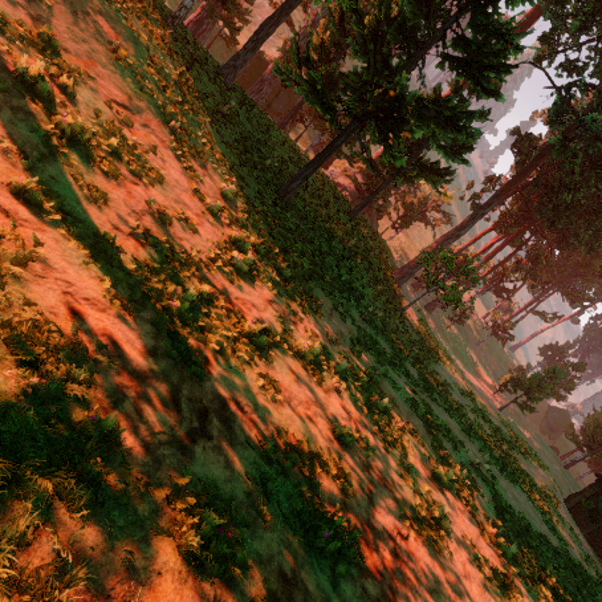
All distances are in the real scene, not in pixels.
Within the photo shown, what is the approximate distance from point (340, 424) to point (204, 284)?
4.23m

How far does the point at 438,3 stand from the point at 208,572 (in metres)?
19.6

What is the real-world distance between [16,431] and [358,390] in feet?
32.8

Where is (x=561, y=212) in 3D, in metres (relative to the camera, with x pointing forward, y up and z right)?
(35.92, 6.89, 20.72)

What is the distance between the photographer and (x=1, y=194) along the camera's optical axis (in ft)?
18.8

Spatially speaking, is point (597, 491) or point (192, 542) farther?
point (597, 491)

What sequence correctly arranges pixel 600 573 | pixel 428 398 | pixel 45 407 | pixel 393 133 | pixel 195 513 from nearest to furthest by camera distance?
pixel 45 407, pixel 195 513, pixel 393 133, pixel 428 398, pixel 600 573

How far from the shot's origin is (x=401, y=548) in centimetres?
767

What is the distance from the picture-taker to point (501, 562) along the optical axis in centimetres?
1118

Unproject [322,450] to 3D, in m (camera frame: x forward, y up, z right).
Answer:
(8.00, -2.89, 0.41)

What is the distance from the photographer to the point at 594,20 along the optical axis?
29.1 meters

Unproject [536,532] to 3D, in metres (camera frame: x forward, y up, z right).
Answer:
(16.73, -9.23, 9.30)

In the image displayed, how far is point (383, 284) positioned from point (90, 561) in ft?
89.9

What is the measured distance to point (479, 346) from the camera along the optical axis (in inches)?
2235

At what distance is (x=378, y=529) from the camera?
24.6 feet

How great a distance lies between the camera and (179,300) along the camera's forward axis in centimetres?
750

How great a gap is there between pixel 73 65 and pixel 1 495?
11.3 metres

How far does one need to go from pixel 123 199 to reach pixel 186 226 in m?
1.90

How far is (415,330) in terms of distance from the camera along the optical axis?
97.3ft

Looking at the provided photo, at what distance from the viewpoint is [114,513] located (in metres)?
3.39

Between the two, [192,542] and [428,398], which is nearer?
[192,542]

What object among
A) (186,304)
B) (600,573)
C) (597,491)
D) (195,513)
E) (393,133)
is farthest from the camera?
(597,491)
